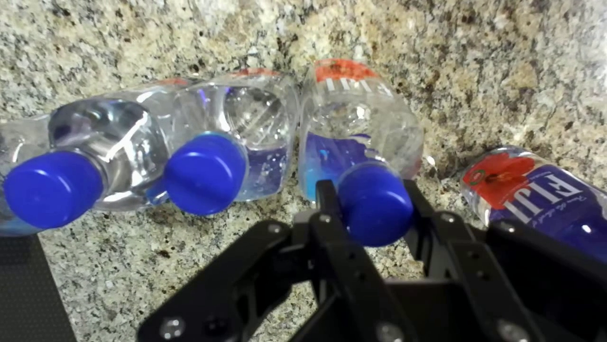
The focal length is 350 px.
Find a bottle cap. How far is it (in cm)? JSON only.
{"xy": [376, 203], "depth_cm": 13.8}
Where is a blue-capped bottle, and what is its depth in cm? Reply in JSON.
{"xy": [228, 166], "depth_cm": 13.8}
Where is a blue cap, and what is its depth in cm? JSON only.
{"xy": [53, 185], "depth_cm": 13.8}
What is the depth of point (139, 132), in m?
0.172
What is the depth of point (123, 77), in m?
0.301
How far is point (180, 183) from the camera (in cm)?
13.9
